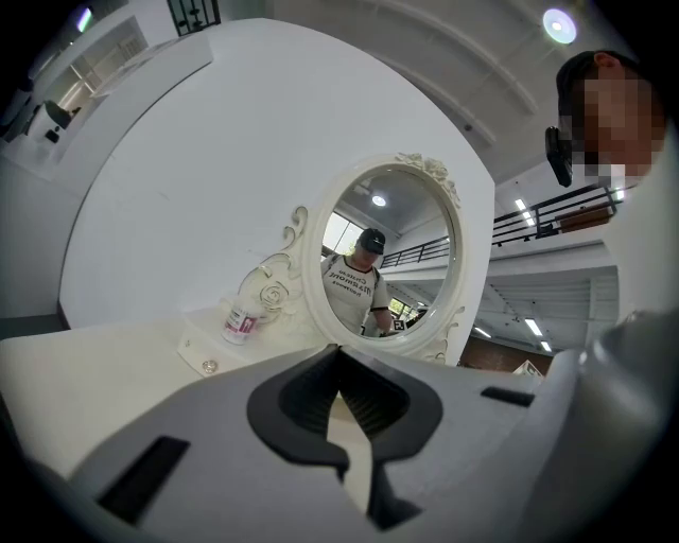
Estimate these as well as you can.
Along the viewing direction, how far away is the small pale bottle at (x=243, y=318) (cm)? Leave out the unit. 23.4
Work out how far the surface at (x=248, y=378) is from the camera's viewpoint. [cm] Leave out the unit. 6.0
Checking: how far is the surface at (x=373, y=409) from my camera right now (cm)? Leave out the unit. 6.8
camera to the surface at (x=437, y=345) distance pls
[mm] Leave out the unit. 422
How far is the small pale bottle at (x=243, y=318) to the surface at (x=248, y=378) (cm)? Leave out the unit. 21.1
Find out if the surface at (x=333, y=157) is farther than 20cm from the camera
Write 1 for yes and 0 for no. 1
